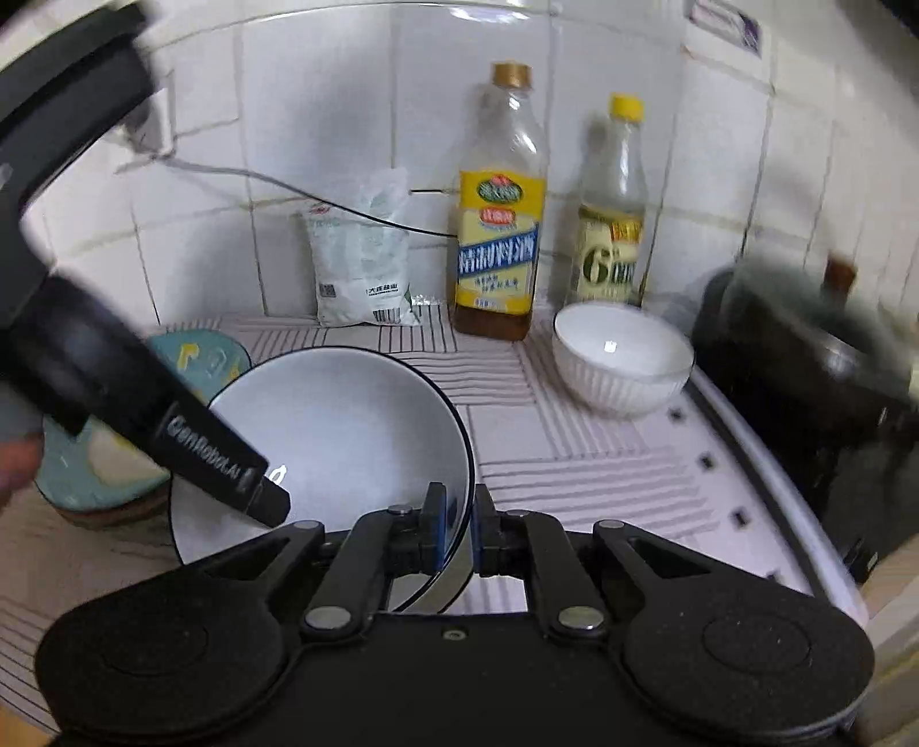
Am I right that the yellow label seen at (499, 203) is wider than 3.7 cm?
yes
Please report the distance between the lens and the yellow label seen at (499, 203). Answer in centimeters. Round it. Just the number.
34
